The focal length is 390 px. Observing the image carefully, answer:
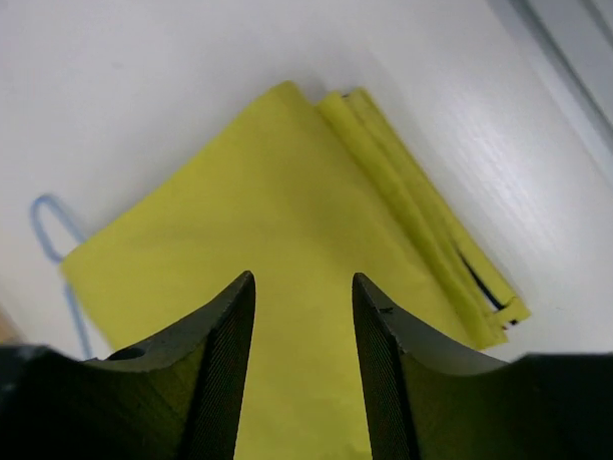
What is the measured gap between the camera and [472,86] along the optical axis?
0.262 m

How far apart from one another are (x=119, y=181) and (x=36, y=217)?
10.8 cm

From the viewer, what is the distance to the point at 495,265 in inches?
11.03

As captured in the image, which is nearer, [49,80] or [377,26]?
[377,26]

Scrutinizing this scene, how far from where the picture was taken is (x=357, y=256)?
0.904 feet

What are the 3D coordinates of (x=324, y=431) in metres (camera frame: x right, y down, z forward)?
(0.014, 0.164, 0.318)

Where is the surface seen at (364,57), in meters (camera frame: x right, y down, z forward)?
(0.041, -0.122, 0.276)

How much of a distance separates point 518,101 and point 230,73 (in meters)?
0.208

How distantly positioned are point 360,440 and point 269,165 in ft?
0.739

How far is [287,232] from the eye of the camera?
29.0 cm

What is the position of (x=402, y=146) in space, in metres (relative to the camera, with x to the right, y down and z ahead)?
(0.066, -0.058, 0.271)

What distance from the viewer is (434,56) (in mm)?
265

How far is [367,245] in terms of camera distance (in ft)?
0.894

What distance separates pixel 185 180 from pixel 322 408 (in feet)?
0.680

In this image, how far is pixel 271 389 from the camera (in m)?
0.321

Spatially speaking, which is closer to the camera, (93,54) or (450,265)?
(450,265)

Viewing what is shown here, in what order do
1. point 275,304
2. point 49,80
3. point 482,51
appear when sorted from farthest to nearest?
point 49,80 > point 275,304 > point 482,51

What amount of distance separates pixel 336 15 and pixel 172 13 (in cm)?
13.1

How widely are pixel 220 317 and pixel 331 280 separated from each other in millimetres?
196

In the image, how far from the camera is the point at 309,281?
290 mm

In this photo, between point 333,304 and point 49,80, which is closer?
point 333,304

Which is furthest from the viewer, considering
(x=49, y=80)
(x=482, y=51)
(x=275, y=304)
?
(x=49, y=80)

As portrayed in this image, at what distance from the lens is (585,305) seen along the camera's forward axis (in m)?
0.270
